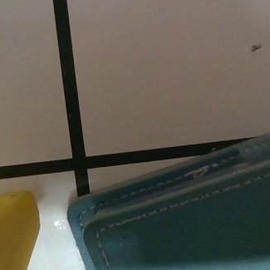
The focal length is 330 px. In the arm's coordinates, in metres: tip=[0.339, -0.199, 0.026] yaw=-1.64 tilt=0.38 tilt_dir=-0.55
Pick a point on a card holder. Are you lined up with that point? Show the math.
Card holder: pixel (213, 221)
Spot straight below the gripper: (175, 208)
Error right in the picture ≈ 0.009 m
Error up in the picture ≈ 0.000 m
Picture right, in the arm's axes = (cos(yaw), sin(yaw)) = (cos(-1.64), sin(-1.64)) = (-0.069, -0.998)
Picture up, in the arm's axes = (-sin(yaw), cos(yaw)) = (0.998, -0.069)
Move = error right · picture right + error up · picture up = 0.009 · (-0.069, -0.998) + 0.000 · (0.998, -0.069) = (-0.001, -0.009) m
New position = tip + move = (0.339, -0.199) + (-0.001, -0.009) = (0.338, -0.208) m
Distance to move = √((-0.001)² + (-0.009)²) = 0.009 m
Lined up (within 0.02 m)? 0.009 < 0.02, so yes
